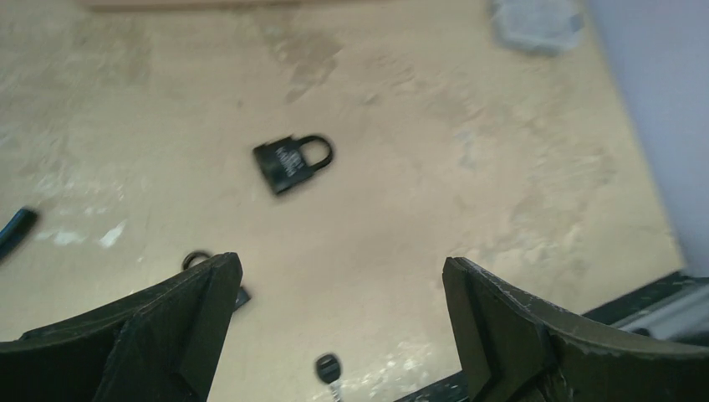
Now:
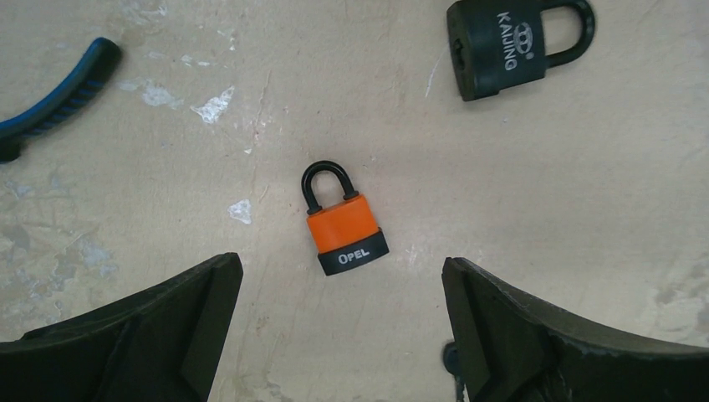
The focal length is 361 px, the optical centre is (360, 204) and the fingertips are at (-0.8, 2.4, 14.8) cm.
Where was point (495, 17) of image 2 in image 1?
[276, 152]
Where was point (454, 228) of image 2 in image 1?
[293, 277]
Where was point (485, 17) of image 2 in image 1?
[272, 153]
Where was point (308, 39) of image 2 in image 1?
[172, 183]
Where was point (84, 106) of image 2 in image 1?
[6, 255]
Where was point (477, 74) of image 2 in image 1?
[275, 181]
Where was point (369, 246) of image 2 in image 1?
[235, 296]
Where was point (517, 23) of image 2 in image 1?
[289, 150]
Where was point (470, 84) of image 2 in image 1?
[273, 187]
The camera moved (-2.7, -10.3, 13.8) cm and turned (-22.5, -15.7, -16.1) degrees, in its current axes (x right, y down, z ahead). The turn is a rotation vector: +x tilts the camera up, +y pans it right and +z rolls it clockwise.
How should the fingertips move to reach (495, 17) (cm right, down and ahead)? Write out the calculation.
Same point in image 1: (276, 152)
Lens distortion: small
With the camera's turn undone = (276, 152) rotated by (22.5, 15.7, 16.1) degrees = (413, -17)
Disparity in x = 413 - 495 = -82 px
Pixels from centre = 413 - 360 = 53 px
Depth = (focal length * move right - pixels from centre * move ahead) / disparity = (361 * (-2.7) - 53 * 13.8) / (-82) = (-974.7 - 731.4) / (-82) = -1706.1 / (-82) = 20.8 cm
Right of the camera = (x - centre x) * depth / focal length = (495 - 360) * 20.8 / 361 = 7.8 cm
Down from the camera = (y - centre y) * depth / focal length = (17 - 204) * 20.8 / 361 = -10.8 cm
From the fingertips = (right, down, depth) - fingertips = (7.8, -10.8, 20.8) - (-0.8, 2.4, 14.8) = (8.6, -13.2, 6.0) cm
Between the fingers? no
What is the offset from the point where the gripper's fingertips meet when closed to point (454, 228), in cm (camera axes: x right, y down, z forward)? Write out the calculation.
Same point in image 1: (293, 277)
Lens distortion: small
With the camera's turn undone = (293, 277) rotated by (22.5, 15.7, 16.1) degrees = (395, 127)
Disparity in y = 127 - 228 = -101 px
Pixels from centre = 127 - 204 = -77 px
Depth = (focal length * move down - pixels from centre * move ahead) / disparity = (361 * (-10.3) - (-77) * 13.8) / (-101) = (-3718.3 - (-1062.6)) / (-101) = -2655.7 / (-101) = 26.3 cm
Right of the camera = (x - centre x) * depth / focal length = (454 - 360) * 26.3 / 361 = 6.8 cm
Down from the camera = (y - centre y) * depth / focal length = (228 - 204) * 26.3 / 361 = 1.7 cm
From the fingertips = (right, down, depth) - fingertips = (6.8, 1.7, 26.3) - (-0.8, 2.4, 14.8) = (7.6, -0.7, 11.5) cm
Between the fingers? no
